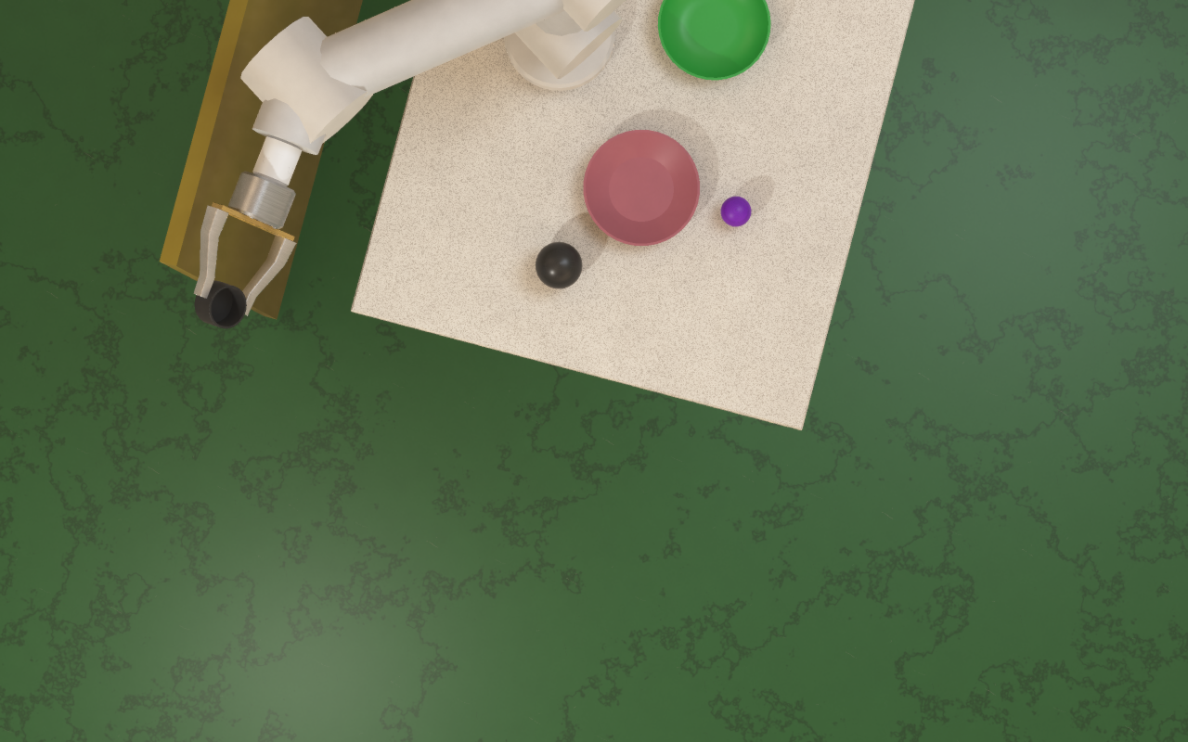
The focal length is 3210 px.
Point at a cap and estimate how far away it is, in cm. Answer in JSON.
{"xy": [222, 305], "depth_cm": 360.2}
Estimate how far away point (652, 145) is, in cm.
388.2
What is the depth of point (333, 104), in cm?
355.1
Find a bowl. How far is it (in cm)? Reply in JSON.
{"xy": [714, 35], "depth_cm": 389.6}
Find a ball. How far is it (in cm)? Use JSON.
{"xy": [735, 211], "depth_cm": 385.5}
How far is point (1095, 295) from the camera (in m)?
4.782
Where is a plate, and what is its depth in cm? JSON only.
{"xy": [641, 187], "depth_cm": 388.9}
